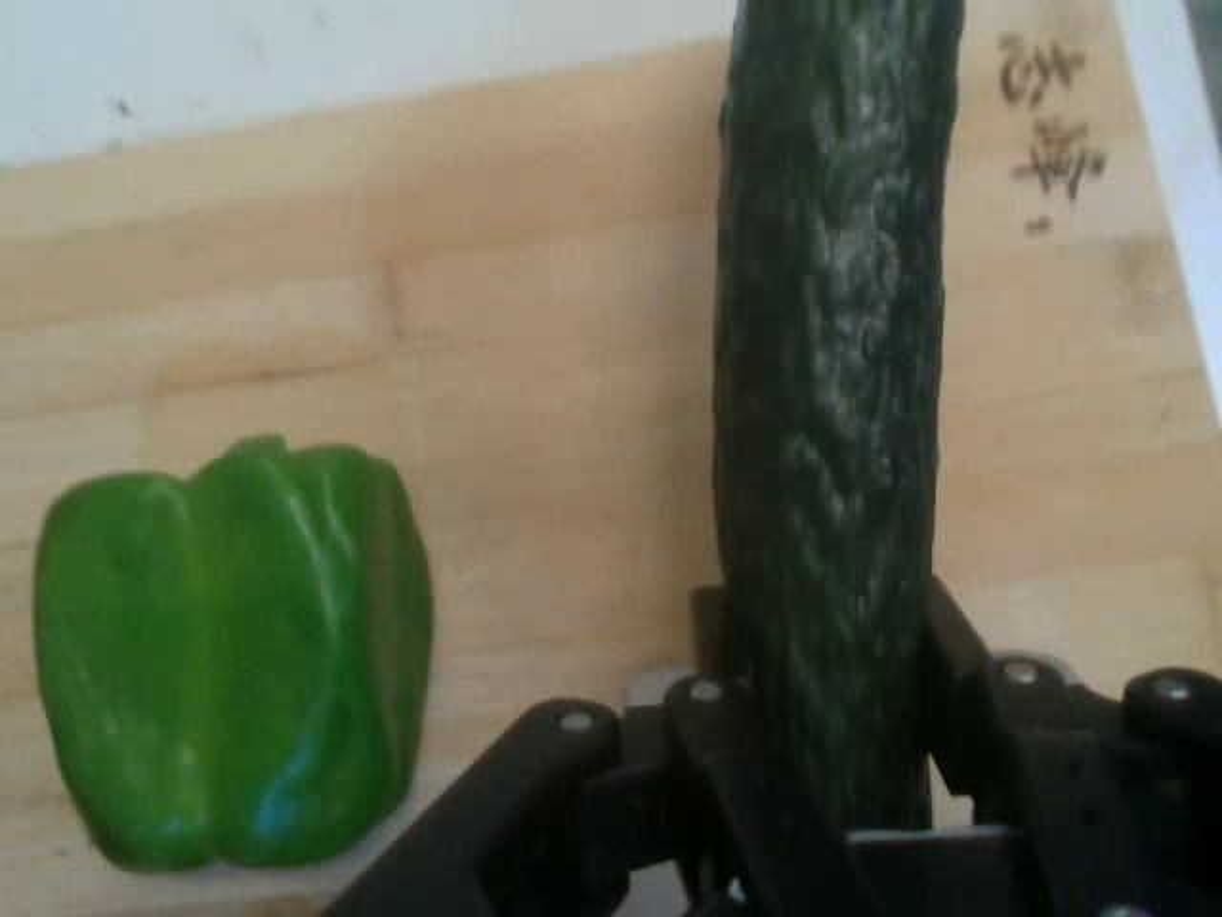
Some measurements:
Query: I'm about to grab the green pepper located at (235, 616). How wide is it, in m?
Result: ~0.075 meters
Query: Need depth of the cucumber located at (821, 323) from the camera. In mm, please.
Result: ~157 millimeters
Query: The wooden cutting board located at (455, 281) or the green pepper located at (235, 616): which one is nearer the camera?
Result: the green pepper
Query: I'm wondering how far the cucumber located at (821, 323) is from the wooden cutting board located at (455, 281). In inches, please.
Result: ~5.5 inches
